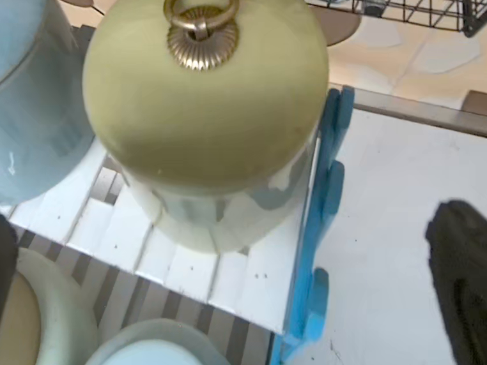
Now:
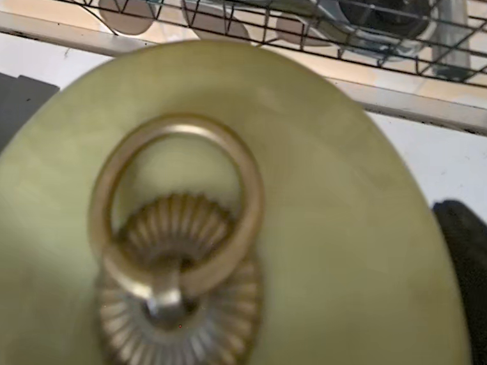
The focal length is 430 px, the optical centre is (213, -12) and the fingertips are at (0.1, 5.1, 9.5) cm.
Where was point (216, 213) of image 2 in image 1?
[217, 10]
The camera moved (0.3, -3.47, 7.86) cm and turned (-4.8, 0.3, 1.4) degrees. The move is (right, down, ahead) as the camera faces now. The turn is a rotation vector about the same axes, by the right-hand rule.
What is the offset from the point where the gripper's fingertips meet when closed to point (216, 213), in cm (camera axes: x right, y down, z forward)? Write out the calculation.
In image 1: (217, 10)
Lens distortion: small
Corrected for the turn = (217, 10) rotated by (4.8, -0.3, -1.4) degrees = (215, -26)
Parallax in y = -26 - 213 = -239 px
Pixels from centre = -26 - (-12) = -14 px
Depth = (focal length · move down - pixels from centre · move ahead) / parallax = (430 · (-3.47) - (-14) · 7.86) / (-239) = (-1492.1 - (-110.04)) / (-239) = -1382.06 / (-239) = 5.8 cm
Right of the camera ≈ 0.0 cm
Down from the camera ≈ 2.8 cm
Offset = (right, down, depth) - fingertips = (0.0, 2.8, 5.8) - (0.1, 5.1, 9.5) = (-0.1, -2.3, -3.7) cm
Would closing now pinch that exact spot? no
